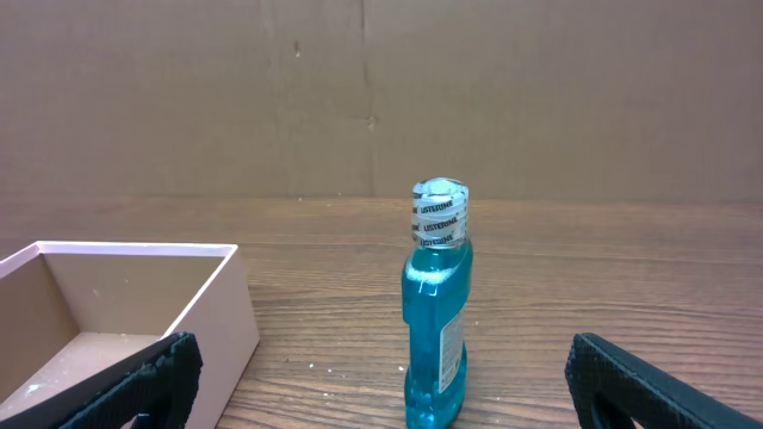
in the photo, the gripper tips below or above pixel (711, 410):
Above.
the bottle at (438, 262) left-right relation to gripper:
Right.
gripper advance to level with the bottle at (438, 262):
10.9 cm.
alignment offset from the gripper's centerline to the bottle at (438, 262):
Right 3.2 cm; down 4.1 cm.
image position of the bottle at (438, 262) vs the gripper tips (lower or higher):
Higher.
